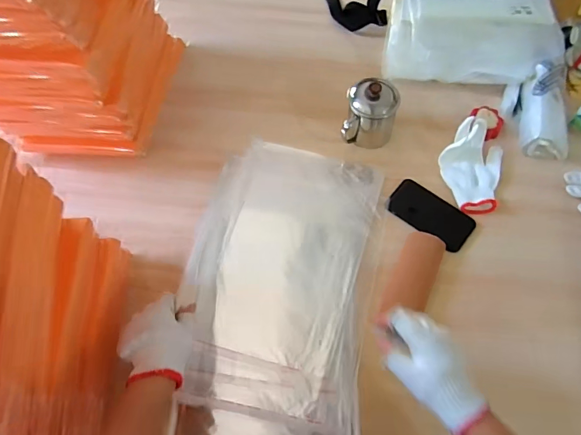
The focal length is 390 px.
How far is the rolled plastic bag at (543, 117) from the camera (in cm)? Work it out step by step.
Edges: (543, 63), (543, 158)
Physical span ≈ 18.3 cm
Span in the image = 158 - 63 = 95 px
Depth = focal length · physical span / span in the image = 390 · 18.3 / 95 = 75.1 cm
